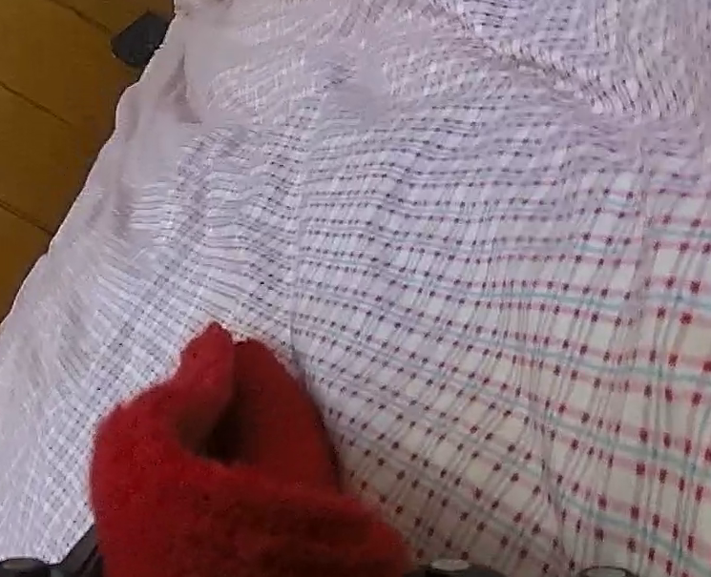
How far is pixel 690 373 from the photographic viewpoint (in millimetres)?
103

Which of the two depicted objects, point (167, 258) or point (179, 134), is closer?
point (167, 258)

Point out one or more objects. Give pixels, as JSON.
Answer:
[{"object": "garment", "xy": [248, 539]}]

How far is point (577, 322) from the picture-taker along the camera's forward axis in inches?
5.87

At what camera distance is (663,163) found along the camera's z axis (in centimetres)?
14.3

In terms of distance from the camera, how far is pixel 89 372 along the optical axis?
487 millimetres

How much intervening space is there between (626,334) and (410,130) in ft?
0.538

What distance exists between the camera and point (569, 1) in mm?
236

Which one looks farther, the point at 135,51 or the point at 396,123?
the point at 135,51

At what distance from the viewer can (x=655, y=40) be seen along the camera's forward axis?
0.178 m

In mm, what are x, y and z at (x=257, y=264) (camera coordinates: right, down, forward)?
(-47, -12, 343)

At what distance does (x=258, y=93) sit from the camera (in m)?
0.522

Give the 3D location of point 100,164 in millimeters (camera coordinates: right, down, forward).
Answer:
(-494, -254, 1340)

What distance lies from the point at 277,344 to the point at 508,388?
13.1 centimetres

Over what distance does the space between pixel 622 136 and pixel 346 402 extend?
11.1cm

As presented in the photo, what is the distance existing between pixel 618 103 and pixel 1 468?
2.123 feet

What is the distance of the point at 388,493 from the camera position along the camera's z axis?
0.175 m
